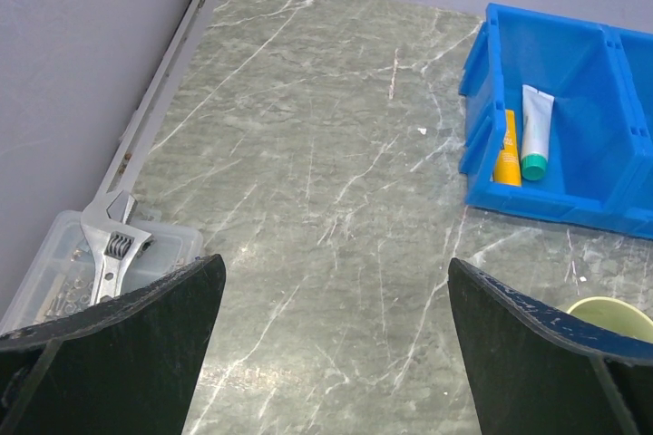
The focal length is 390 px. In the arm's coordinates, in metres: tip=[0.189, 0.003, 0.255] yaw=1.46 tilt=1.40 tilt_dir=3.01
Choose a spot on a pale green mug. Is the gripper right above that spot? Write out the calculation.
Pale green mug: at (604, 312)
Where the gripper would land: (310, 368)
Gap right in the image ~ 0.228 m
Gap up in the image ~ 0.032 m
Image right, in the arm's axes = (cos(yaw), sin(yaw)) = (cos(1.46), sin(1.46)) = (0.111, 0.994)
Image up, in the arm's axes = (-sin(yaw), cos(yaw)) = (-0.994, 0.111)
Move = gap right * image right + gap up * image up = 0.228 * (0.111, 0.994) + 0.032 * (-0.994, 0.111) = (-0.007, 0.230) m
New position = tip + move = (0.189, 0.003) + (-0.007, 0.230) = (0.182, 0.233) m
Length of the move = sqrt((-0.007)**2 + 0.230**2) = 0.230 m
Lined up (within 0.02 m)? 0.230 >= 0.02, so no
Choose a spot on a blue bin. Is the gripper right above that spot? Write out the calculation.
Blue bin: at (638, 180)
Where the gripper would land: (310, 368)
Gap right in the image ~ 0.318 m
Gap up in the image ~ 0.173 m
Image right, in the arm's axes = (cos(yaw), sin(yaw)) = (cos(1.46), sin(1.46)) = (0.111, 0.994)
Image up, in the arm's axes = (-sin(yaw), cos(yaw)) = (-0.994, 0.111)
Move = gap right * image right + gap up * image up = 0.318 * (0.111, 0.994) + 0.173 * (-0.994, 0.111) = (-0.137, 0.335) m
New position = tip + move = (0.189, 0.003) + (-0.137, 0.335) = (0.052, 0.338) m
Length of the move = sqrt((-0.137)**2 + 0.335**2) = 0.362 m
Lined up (within 0.02 m)? 0.362 >= 0.02, so no
